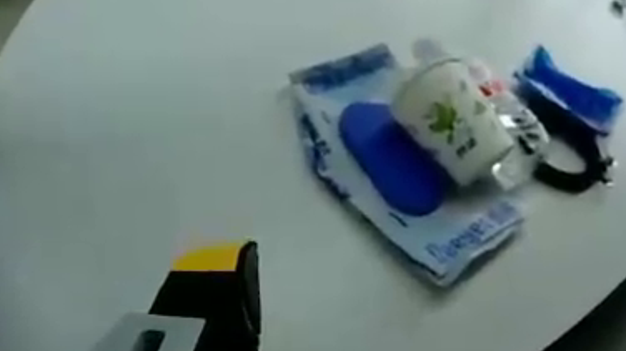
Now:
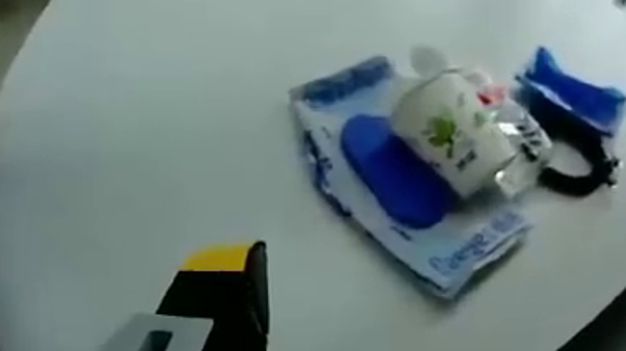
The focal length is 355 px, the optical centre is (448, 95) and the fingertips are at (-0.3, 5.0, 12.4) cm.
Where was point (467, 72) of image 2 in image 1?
[467, 63]
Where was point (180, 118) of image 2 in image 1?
[178, 99]
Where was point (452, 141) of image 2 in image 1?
[452, 128]
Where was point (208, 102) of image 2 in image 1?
[207, 83]
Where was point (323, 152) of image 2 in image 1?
[321, 136]
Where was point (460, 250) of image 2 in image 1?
[457, 238]
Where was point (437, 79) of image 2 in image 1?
[438, 66]
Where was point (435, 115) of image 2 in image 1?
[436, 100]
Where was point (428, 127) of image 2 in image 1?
[429, 112]
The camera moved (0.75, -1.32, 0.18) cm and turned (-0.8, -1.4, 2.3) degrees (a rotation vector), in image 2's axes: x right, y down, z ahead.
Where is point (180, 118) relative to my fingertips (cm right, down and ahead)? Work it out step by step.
Same point in image 1: (178, 99)
Lens distortion: too large to triangulate
Estimated depth ≈ 24.4 cm
Right of the camera ≈ -23.4 cm
Down from the camera ≈ 2.1 cm
From the fingertips = (right, down, depth) - fingertips = (-23.4, 2.1, 24.4) - (-0.3, 5.0, 12.4) = (-23.1, -2.9, 12.0) cm
Would closing now pinch that exact spot? no
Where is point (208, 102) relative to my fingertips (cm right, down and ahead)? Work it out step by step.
Same point in image 1: (207, 83)
Lens distortion: too large to triangulate
Estimated depth ≈ 27.0 cm
Right of the camera ≈ -21.9 cm
Down from the camera ≈ 0.7 cm
From the fingertips = (right, down, depth) - fingertips = (-21.9, 0.7, 27.0) - (-0.3, 5.0, 12.4) = (-21.6, -4.3, 14.6) cm
Would closing now pinch that exact spot? no
